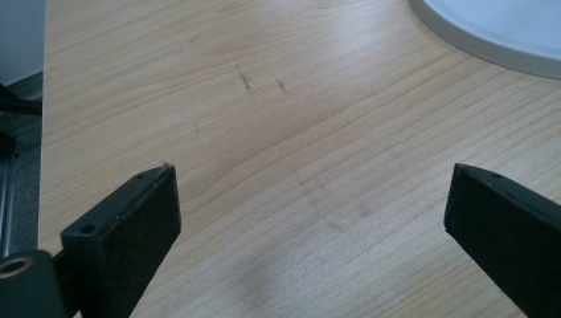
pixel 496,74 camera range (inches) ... 6.6
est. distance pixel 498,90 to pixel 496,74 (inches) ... 0.5
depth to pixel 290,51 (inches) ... 8.3
